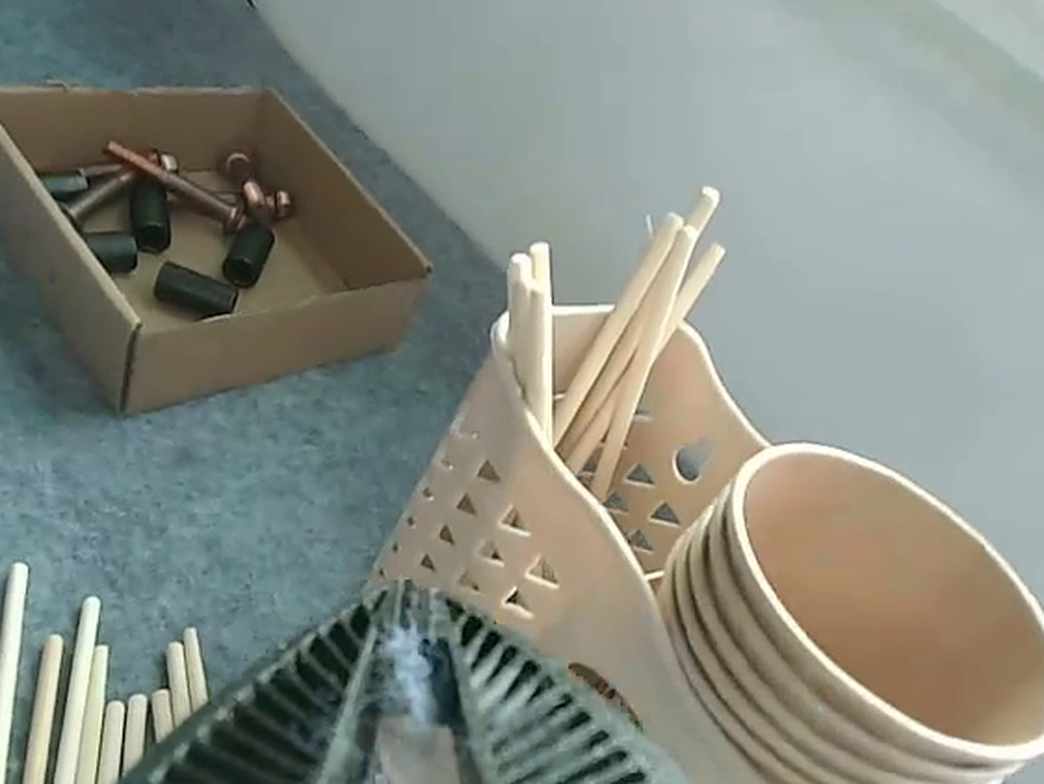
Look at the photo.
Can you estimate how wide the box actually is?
About 161mm, judging by the image.
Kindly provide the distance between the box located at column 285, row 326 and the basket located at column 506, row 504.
The distance is about 181mm.
